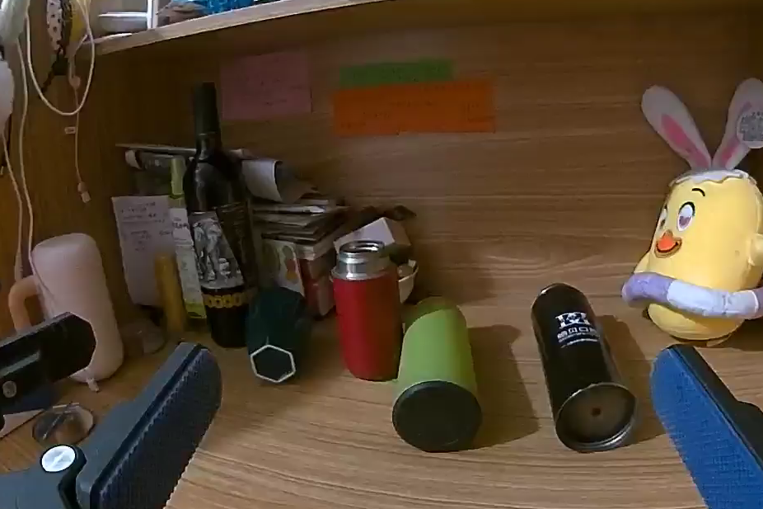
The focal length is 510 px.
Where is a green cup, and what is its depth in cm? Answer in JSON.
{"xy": [437, 412], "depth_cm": 34.9}
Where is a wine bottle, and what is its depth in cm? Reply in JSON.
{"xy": [213, 189], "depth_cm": 50.3}
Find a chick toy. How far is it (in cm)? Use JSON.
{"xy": [699, 285], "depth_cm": 41.5}
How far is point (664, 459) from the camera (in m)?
0.32
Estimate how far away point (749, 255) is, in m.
0.40
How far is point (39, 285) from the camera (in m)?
0.39
